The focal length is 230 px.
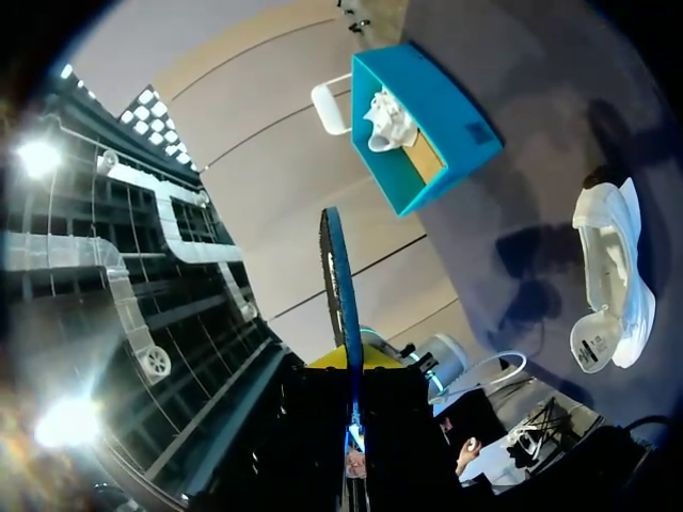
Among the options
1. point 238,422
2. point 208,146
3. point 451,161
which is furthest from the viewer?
point 238,422

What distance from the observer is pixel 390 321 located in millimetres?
1876

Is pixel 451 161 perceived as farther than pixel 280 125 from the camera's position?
No

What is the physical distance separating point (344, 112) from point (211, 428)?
625.7 cm

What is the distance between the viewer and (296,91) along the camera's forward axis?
141.9 cm

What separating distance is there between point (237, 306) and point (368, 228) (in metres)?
5.705

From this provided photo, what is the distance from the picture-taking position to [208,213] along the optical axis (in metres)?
5.434

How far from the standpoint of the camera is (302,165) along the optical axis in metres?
1.684

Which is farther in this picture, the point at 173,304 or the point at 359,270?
the point at 173,304

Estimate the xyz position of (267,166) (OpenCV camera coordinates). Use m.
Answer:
(-0.731, -0.780, 1.618)

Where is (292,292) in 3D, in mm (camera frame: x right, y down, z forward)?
(-482, 231, 1642)

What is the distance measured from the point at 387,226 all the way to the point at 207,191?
154.8cm

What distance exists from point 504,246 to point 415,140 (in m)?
0.368

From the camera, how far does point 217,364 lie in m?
4.505

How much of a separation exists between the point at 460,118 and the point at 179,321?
5659 millimetres

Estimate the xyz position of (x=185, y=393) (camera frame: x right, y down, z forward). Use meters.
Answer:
(-3.667, 2.797, 3.124)

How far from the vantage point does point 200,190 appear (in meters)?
5.032

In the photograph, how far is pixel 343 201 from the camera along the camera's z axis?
177.4 centimetres

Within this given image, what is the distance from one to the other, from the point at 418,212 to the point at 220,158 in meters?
1.663

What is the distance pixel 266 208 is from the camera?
1.715m

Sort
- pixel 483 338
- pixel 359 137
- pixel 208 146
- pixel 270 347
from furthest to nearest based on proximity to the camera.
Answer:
1. pixel 270 347
2. pixel 208 146
3. pixel 483 338
4. pixel 359 137

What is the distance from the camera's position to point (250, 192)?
164.7cm

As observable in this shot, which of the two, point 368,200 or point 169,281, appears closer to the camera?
point 368,200
